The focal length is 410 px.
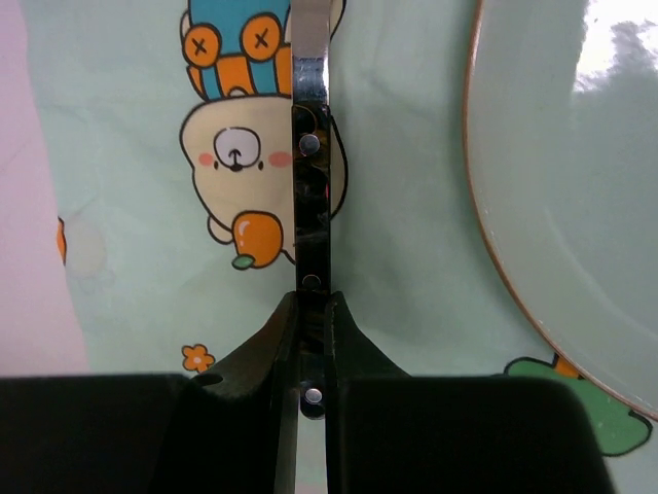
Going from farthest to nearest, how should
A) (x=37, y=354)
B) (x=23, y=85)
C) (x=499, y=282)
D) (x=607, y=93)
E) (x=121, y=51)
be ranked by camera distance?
(x=37, y=354), (x=23, y=85), (x=121, y=51), (x=499, y=282), (x=607, y=93)

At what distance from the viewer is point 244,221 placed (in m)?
0.162

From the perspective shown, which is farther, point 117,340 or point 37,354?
point 37,354

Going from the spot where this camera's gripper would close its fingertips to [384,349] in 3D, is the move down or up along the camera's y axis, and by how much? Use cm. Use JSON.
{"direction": "down", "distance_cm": 2.0}

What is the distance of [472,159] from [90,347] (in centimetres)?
21.1

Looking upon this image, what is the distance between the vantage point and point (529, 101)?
0.373ft

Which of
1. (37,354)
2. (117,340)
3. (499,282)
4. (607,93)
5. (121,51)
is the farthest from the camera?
(37,354)

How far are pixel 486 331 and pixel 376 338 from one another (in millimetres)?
41

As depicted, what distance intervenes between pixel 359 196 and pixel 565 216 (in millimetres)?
65

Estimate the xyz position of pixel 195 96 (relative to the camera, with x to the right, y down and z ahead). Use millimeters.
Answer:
(-51, -58, 153)

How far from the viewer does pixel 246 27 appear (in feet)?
0.455

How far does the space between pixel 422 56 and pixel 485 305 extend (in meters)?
0.084

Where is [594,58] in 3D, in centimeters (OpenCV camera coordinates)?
(7.0, -5.1, 10.7)

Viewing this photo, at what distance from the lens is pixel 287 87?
14.0 centimetres

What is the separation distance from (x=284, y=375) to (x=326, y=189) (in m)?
0.071

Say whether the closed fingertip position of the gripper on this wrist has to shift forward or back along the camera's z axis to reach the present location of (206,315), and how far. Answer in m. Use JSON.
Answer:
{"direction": "forward", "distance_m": 0.034}

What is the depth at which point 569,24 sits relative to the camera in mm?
107

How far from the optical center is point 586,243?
0.397ft

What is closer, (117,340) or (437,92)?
(437,92)

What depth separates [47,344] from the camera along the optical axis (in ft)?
0.746

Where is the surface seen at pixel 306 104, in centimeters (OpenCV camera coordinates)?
(-0.8, -4.5, 12.7)

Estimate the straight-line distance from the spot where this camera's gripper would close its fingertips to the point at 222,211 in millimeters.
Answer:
54

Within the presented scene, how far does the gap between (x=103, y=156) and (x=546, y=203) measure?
0.175 m

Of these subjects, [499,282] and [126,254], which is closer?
[499,282]

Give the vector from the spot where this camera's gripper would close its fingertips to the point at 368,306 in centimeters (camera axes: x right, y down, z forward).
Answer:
(1.9, 0.2, 0.6)

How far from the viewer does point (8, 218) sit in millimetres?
207

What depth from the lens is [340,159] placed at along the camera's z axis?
0.140 m
